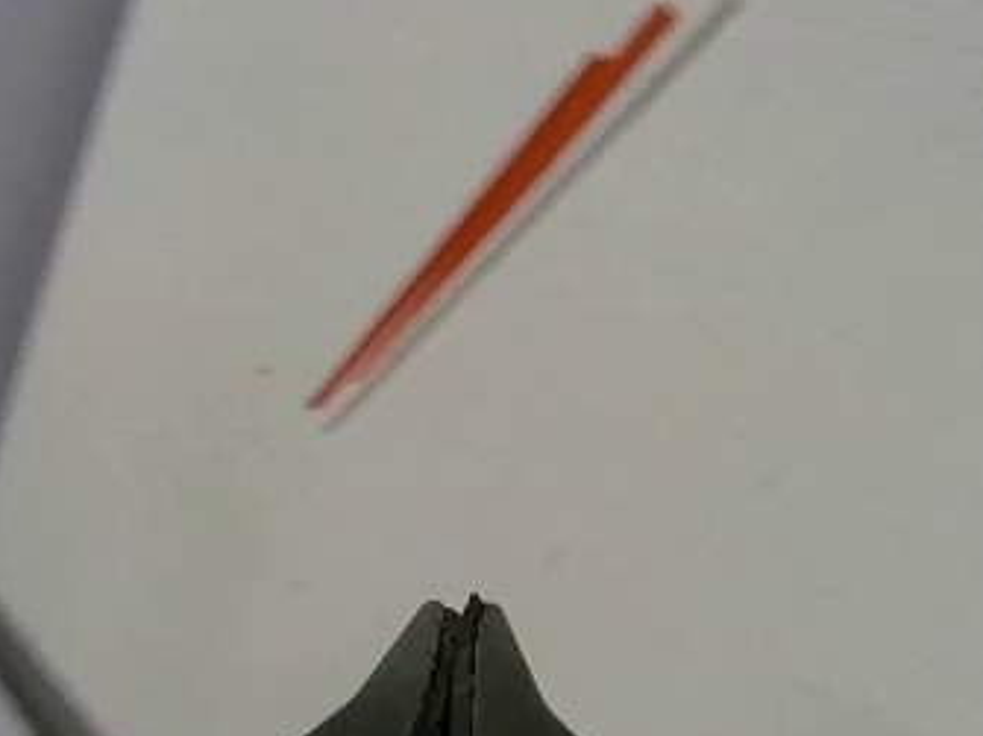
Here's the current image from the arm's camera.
**Question:** Fingertips to the red-orange utensil at (494,194): how far? Report lengths in cm. Roughly is fine. Number only.
**Answer:** 32

